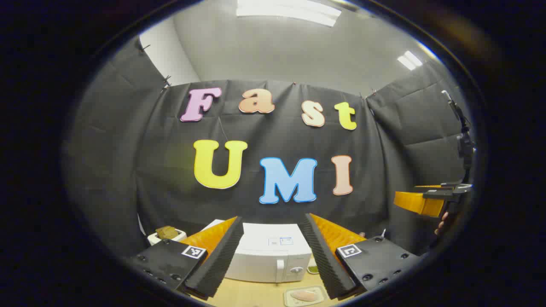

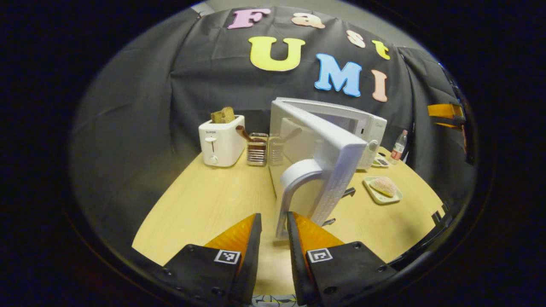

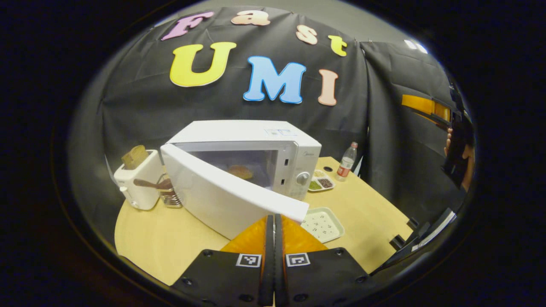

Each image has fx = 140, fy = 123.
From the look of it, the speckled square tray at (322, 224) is 39.2 centimetres from the camera.
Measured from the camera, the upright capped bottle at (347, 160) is 59.9 centimetres away.
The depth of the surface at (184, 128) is 39.3 centimetres.
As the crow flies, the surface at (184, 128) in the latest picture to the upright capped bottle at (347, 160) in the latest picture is 71.2 centimetres.
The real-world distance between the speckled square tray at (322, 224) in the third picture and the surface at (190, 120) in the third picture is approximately 78.3 centimetres.
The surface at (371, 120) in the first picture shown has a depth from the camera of 95.1 centimetres.
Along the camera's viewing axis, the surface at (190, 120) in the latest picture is 57.7 centimetres out.
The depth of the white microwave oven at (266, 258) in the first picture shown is 33.1 centimetres.
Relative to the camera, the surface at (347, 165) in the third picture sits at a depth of 60.2 centimetres.
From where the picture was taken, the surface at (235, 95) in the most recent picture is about 62.9 centimetres away.
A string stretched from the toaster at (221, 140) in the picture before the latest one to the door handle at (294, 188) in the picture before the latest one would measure 36.7 centimetres.
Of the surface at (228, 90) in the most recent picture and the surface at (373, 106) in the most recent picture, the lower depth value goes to the surface at (228, 90) in the most recent picture.
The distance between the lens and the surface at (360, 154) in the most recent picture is 100.8 centimetres.
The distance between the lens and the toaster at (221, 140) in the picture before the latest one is 42.3 centimetres.
